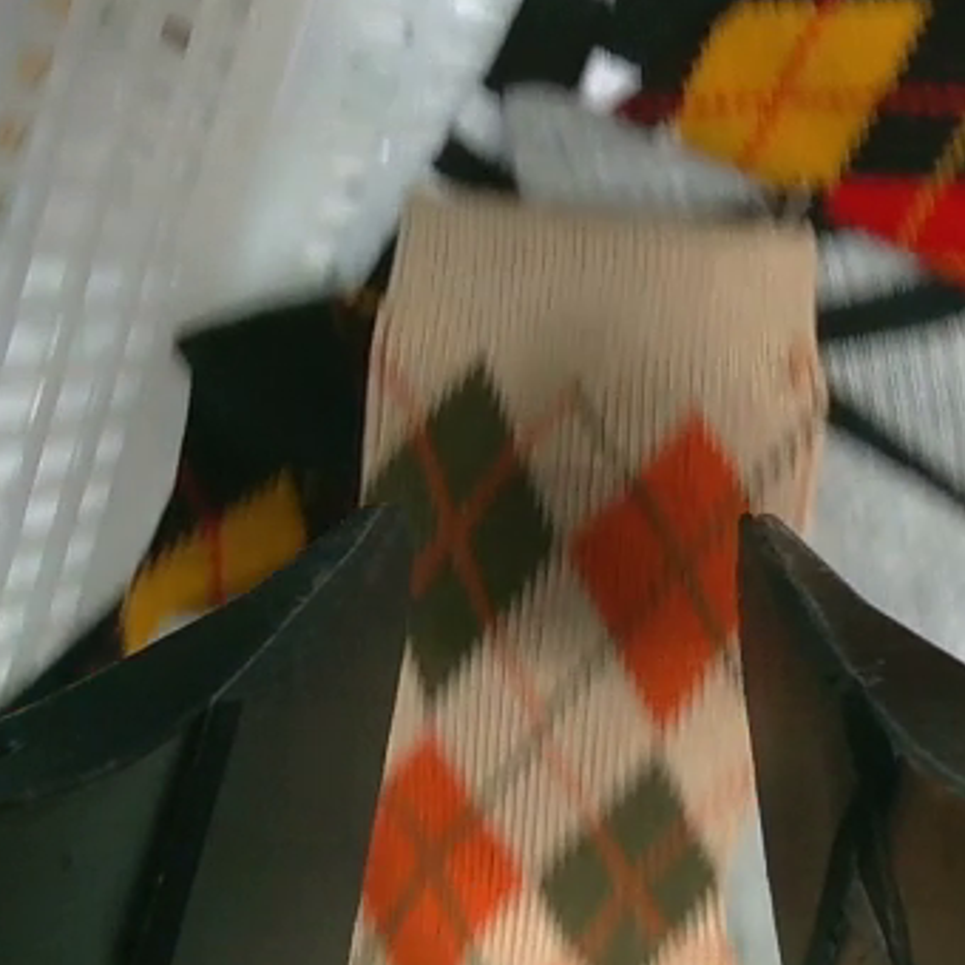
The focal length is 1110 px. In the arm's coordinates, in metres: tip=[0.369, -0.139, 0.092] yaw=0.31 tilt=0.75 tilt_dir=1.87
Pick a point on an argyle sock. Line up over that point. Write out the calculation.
Argyle sock: at (597, 384)
Spot straight below the gripper: (576, 485)
Error right in the picture: about 0.004 m
Error up in the picture: about 0.016 m
Picture right, in the arm's axes = (cos(yaw), sin(yaw)) = (cos(0.31), sin(0.31)) = (0.952, 0.305)
Picture up, in the arm's axes = (-sin(yaw), cos(yaw)) = (-0.305, 0.952)
Move = error right * picture right + error up * picture up = 0.004 * (0.952, 0.305) + 0.016 * (-0.305, 0.952) = (-0.001, 0.016) m
Goal = tip + move = (0.369, -0.139) + (-0.001, 0.016) = (0.368, -0.123) m
Length of the move = sqrt((-0.001)^2 + 0.016^2) = 0.016 m
Already lined up (within 0.02 m)? 0.016 < 0.02, so yes
